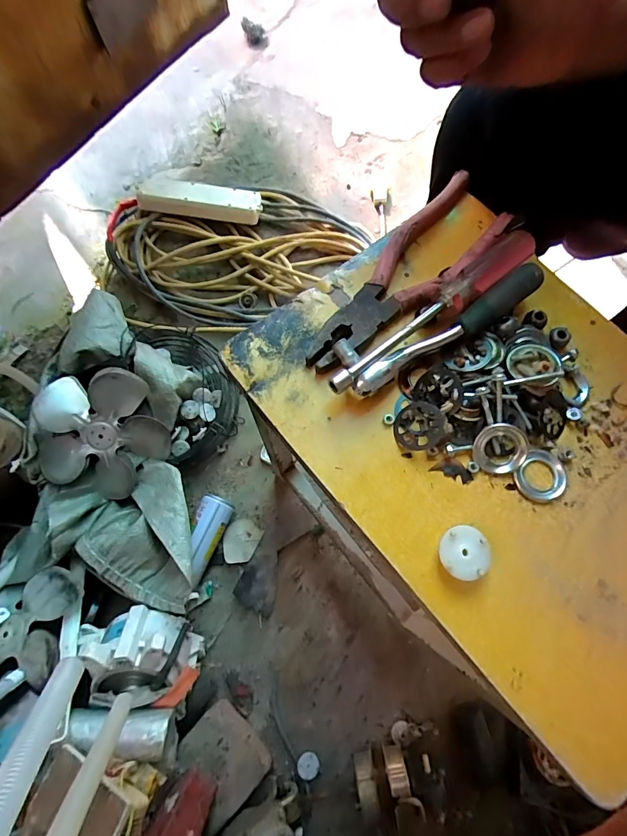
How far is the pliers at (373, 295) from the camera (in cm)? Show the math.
Edge pixels: (467, 173), (318, 372)
True size across the view ≈ 17.7 cm
Size in pixels = √((467 - 318)² + (372 - 173)²) = 249 px
Focal length ≈ 410 px
Distance = focal length × true size / size in pixels = 410 × 17.7 / 249 = 29.1 cm
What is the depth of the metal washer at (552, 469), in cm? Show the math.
Edge pixels: (513, 477), (567, 477)
True size across the view ≈ 3.5 cm
Size in pixels = 567 - 513 = 54 px
Distance = focal length × true size / size in pixels = 410 × 3.5 / 54 = 26.6 cm
